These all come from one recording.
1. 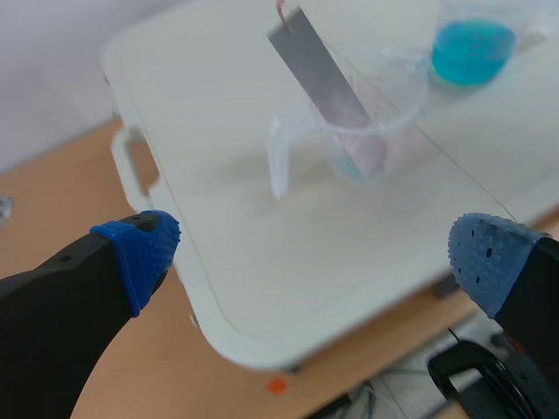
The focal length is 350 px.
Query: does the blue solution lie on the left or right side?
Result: Right.
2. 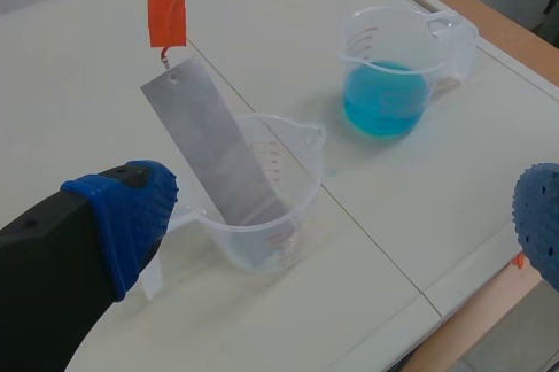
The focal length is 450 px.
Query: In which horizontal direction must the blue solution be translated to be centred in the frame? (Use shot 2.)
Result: Left.
